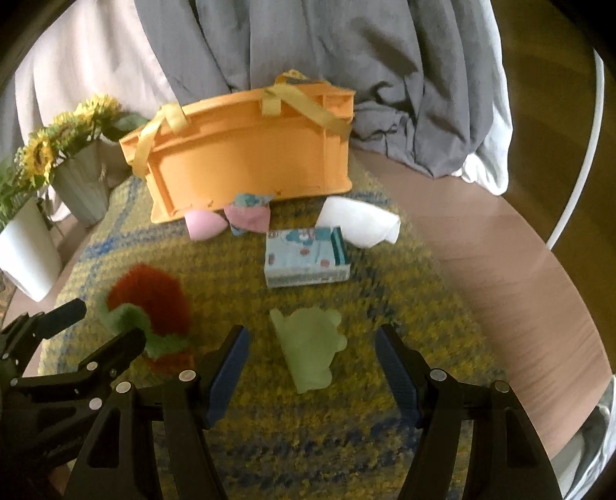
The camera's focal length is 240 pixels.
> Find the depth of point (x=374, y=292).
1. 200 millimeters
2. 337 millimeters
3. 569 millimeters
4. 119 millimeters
1. 200 millimeters
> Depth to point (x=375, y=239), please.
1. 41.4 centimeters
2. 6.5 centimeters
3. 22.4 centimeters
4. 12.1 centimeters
3. 22.4 centimeters
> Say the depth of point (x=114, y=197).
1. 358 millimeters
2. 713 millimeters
1. 358 millimeters
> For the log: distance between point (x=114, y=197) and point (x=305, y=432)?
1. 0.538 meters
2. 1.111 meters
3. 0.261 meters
1. 0.538 meters
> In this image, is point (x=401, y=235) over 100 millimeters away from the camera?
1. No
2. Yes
2. Yes
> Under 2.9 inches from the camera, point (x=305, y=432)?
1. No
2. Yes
1. No
